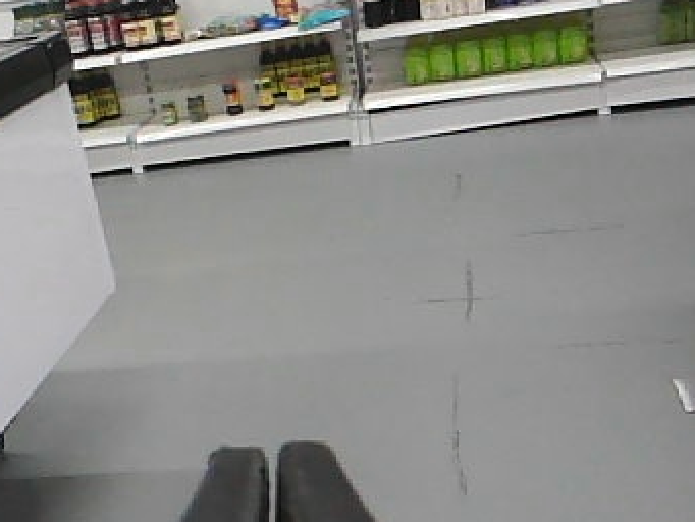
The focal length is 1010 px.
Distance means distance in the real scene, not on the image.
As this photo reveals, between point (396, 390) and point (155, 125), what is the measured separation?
2.426 metres

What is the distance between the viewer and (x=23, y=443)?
2.105m

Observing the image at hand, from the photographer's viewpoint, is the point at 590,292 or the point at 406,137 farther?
the point at 406,137

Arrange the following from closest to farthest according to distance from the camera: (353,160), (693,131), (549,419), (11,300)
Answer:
(11,300)
(549,419)
(693,131)
(353,160)

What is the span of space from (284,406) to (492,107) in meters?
2.100

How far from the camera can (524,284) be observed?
252.2cm

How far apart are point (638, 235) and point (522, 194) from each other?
0.496 meters

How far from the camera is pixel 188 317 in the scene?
261.6 cm

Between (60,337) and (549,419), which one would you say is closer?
(60,337)

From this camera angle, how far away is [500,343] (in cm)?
225.2

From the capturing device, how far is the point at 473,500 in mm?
1731

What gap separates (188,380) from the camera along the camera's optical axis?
2.279 meters

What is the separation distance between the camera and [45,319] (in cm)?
165.6

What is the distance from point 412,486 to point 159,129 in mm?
2671

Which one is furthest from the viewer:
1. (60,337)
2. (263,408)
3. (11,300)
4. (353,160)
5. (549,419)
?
(353,160)

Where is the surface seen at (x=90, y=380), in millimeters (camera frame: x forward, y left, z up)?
(2348, 609, -284)

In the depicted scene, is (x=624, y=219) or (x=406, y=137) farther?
(x=406, y=137)

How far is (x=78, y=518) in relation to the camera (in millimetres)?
1815

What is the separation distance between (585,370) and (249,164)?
2.139 m

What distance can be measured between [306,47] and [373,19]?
0.335m

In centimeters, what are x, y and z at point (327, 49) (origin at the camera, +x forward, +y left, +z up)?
(411.9, 8.5, 86.1)

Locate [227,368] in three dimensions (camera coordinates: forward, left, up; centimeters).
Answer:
(231.0, 27.8, -24.9)

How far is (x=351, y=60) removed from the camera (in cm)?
412.1
